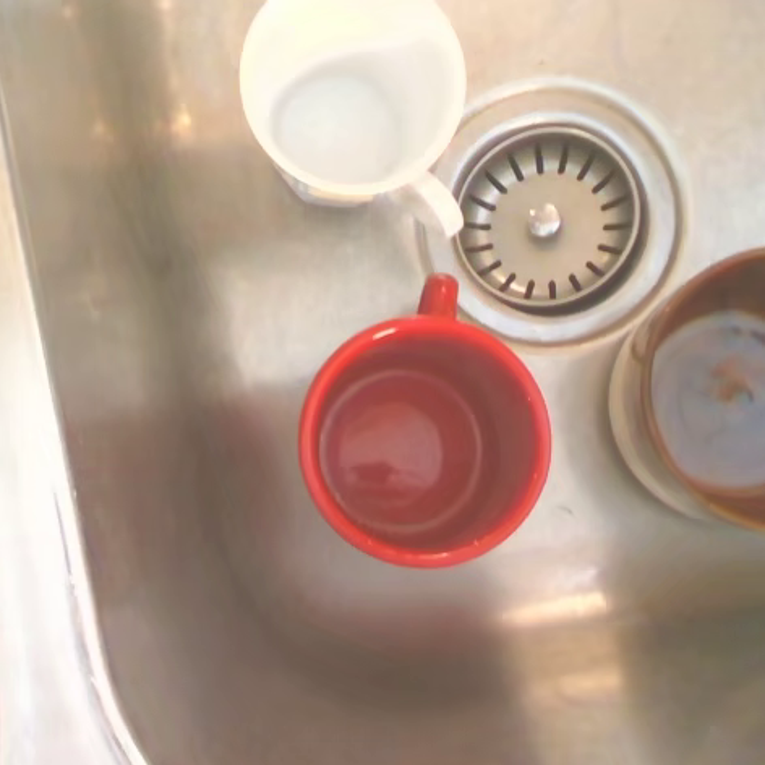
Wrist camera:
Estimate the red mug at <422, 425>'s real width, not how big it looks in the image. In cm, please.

9.5 centimeters.

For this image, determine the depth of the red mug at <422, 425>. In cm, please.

45.0 centimeters.

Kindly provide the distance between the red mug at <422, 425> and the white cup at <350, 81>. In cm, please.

15.6 centimeters.

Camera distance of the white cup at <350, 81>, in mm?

421 millimeters.

